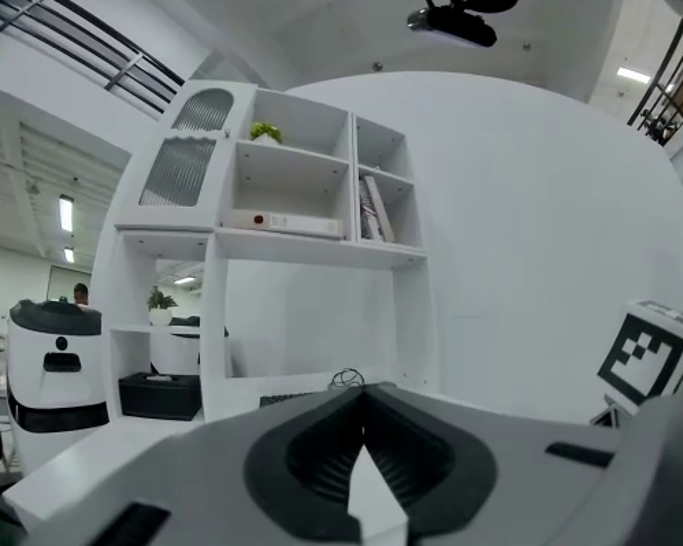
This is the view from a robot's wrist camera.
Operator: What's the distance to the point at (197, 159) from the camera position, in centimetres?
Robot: 49.9
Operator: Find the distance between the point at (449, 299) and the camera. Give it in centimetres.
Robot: 83.2
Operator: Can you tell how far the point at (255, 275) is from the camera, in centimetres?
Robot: 140.0
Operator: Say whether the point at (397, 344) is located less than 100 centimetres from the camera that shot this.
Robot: yes
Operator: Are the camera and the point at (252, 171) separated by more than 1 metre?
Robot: no
